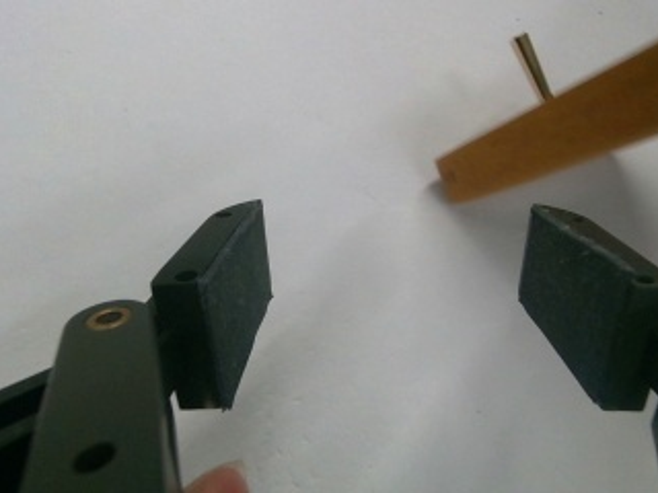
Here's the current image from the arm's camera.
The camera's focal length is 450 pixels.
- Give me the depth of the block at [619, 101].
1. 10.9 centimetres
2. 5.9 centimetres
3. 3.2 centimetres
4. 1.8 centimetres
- 1. 10.9 centimetres
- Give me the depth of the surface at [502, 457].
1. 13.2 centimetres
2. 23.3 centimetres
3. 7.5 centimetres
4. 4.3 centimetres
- 1. 13.2 centimetres
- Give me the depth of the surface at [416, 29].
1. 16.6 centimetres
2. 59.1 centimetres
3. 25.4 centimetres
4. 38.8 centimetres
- 3. 25.4 centimetres
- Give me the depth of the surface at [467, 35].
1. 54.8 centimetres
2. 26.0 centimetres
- 2. 26.0 centimetres
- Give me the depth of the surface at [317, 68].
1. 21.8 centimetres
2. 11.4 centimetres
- 1. 21.8 centimetres
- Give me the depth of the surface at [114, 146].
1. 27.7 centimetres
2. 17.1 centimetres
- 2. 17.1 centimetres
